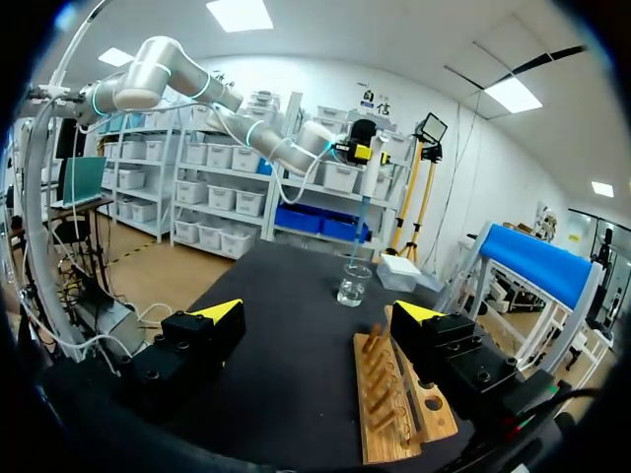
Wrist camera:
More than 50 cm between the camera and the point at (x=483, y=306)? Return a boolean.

true

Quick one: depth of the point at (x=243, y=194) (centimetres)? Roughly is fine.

191 cm

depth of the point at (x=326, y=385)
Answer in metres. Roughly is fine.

0.23 m

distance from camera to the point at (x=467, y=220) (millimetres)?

2356 mm

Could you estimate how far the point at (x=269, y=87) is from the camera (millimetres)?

2062 mm

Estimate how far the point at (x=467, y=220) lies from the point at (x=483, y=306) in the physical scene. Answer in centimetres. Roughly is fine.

144 cm

